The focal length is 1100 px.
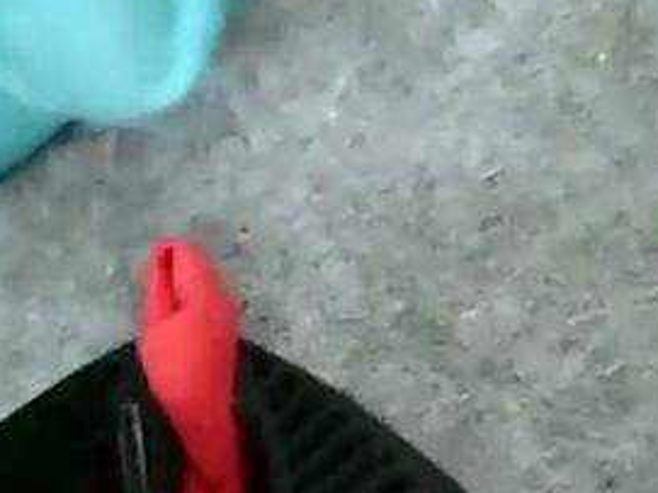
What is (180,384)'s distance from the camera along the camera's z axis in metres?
0.11

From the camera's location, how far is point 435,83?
0.12 m

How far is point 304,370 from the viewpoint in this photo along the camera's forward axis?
12.0cm

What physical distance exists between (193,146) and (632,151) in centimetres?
4.8

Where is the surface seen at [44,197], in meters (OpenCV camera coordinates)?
(-0.030, -0.005, 0.113)

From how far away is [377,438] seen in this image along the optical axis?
0.360 ft

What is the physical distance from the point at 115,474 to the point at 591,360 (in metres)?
0.06

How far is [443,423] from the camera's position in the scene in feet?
0.42

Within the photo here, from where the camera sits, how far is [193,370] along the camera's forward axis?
0.372 ft

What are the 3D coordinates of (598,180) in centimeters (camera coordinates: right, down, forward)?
(2.9, -0.7, 12.3)

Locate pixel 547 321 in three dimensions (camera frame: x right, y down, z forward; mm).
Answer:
(24, 8, 127)

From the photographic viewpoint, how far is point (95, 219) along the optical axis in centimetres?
11.4

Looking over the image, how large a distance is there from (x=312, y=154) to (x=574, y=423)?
0.148ft

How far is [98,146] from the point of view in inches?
4.43

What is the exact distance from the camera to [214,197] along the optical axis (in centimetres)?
11.6

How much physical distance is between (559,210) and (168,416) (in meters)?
0.05

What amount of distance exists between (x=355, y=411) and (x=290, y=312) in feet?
0.05

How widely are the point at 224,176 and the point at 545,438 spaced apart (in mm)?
49
